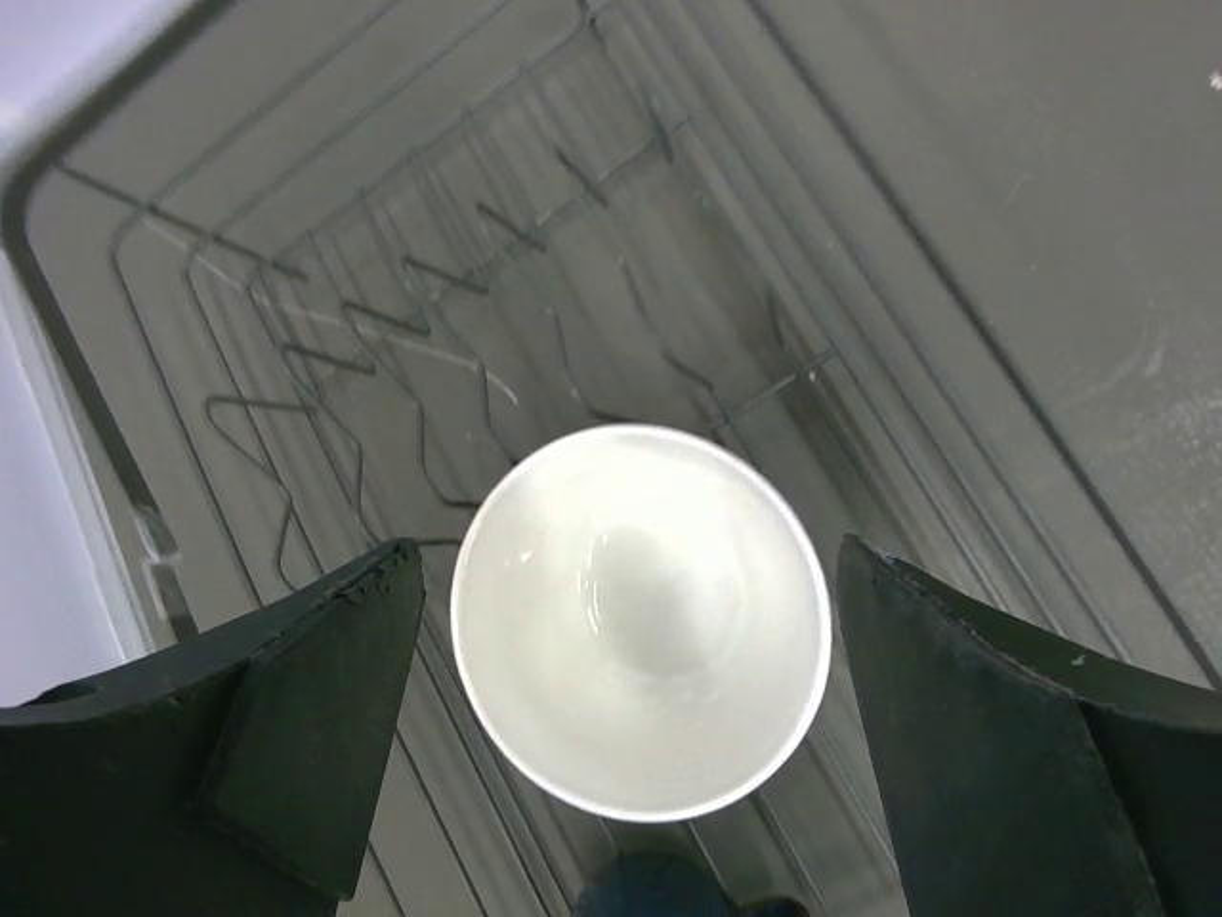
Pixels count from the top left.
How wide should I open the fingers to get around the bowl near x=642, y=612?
11.4cm
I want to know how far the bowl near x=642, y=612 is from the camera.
27.6cm
